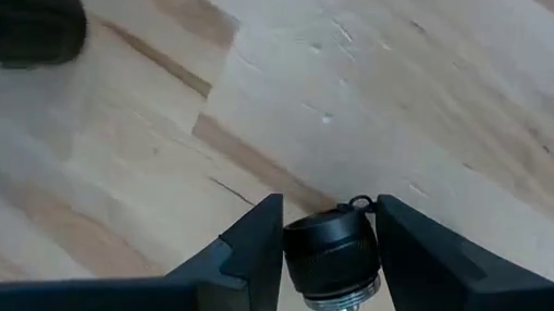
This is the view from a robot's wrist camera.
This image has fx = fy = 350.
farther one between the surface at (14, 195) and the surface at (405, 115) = The surface at (14, 195).
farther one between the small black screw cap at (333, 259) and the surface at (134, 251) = The surface at (134, 251).
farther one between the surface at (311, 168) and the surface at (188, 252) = The surface at (188, 252).
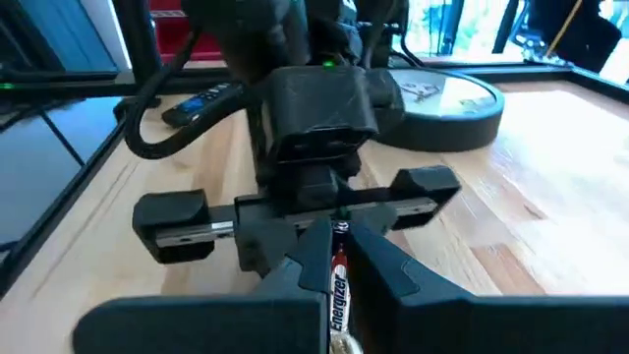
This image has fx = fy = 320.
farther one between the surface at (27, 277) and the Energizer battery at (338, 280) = The surface at (27, 277).
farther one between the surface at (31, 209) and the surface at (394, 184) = The surface at (31, 209).
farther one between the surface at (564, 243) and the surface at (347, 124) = The surface at (564, 243).
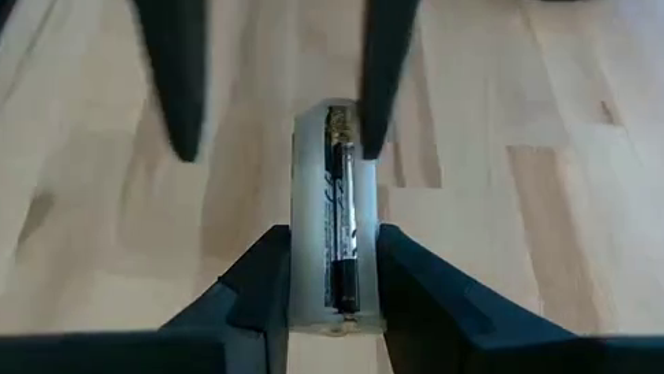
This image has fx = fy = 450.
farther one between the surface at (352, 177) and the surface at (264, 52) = The surface at (264, 52).
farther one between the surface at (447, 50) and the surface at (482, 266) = The surface at (447, 50).
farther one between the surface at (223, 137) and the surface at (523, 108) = The surface at (523, 108).
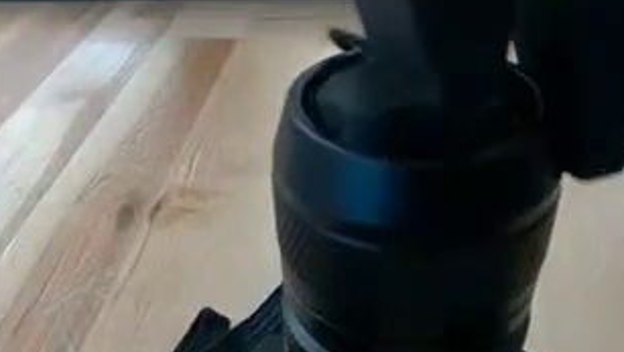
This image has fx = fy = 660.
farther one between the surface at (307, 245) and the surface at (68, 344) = The surface at (68, 344).
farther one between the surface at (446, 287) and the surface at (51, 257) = The surface at (51, 257).
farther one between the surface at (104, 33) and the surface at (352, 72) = The surface at (104, 33).
